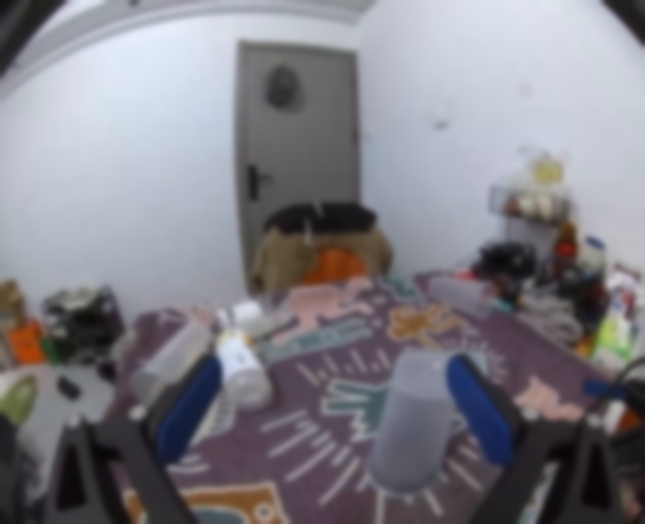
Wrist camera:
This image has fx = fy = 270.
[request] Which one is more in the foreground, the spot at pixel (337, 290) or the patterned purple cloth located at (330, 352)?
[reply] The patterned purple cloth located at (330, 352)
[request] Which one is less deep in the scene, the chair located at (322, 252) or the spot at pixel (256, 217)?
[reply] The chair located at (322, 252)
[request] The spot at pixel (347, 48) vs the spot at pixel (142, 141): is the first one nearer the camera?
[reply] No
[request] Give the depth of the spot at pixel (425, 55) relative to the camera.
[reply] 1023 mm
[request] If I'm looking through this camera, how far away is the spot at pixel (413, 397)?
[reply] 160 mm
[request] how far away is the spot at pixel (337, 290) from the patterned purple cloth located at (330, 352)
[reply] 204 mm
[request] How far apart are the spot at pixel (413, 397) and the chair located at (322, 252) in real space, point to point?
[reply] 1070 mm
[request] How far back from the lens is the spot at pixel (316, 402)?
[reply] 331 mm
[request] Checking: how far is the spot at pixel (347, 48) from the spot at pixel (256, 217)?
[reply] 1489 mm
